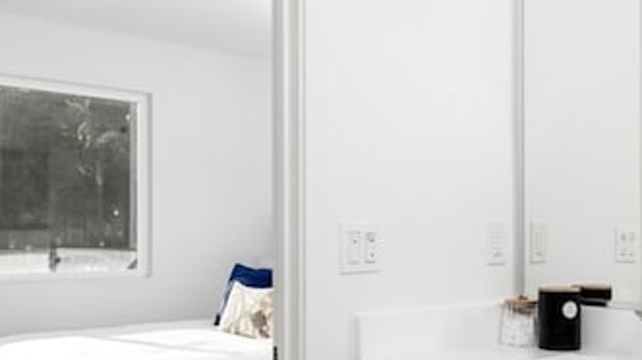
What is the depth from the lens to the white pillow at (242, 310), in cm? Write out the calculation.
Edges: (218, 323), (272, 323)
Real size parallel to the image plane ≈ 29.3 cm
Size in the image = 272 − 218 = 54 px
Focal length ≈ 710 px
Depth = focal length × real size ÷ size in the image = 710 × 29.3 ÷ 54 = 385.2 cm
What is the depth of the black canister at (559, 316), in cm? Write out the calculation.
Edges: (559, 287), (559, 351)
Real size parallel to the image plane ≈ 15.4 cm
Size in the image = 351 − 287 = 64 px
Depth = focal length × real size ÷ size in the image = 710 × 15.4 ÷ 64 = 170.8 cm
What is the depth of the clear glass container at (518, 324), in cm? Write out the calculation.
Edges: (518, 295), (518, 347)
Real size parallel to the image plane ≈ 12.8 cm
Size in the image = 347 − 295 = 52 px
Depth = focal length × real size ÷ size in the image = 710 × 12.8 ÷ 52 = 174.8 cm
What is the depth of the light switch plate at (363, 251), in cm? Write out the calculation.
Edges: (360, 222), (360, 273)
Real size parallel to the image plane ≈ 11.2 cm
Size in the image = 273 − 222 = 51 px
Depth = focal length × real size ÷ size in the image = 710 × 11.2 ÷ 51 = 155.9 cm
